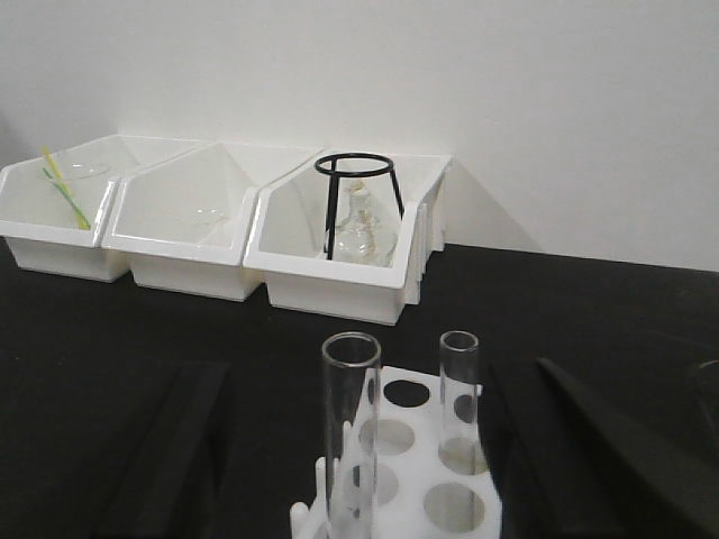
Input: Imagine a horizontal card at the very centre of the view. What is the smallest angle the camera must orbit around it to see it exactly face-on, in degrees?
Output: ~64 deg
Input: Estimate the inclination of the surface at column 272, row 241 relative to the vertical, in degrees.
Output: ~6 deg
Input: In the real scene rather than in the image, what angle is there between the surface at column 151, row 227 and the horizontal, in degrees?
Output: ~82 deg
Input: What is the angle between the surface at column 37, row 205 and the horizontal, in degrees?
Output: ~65 deg
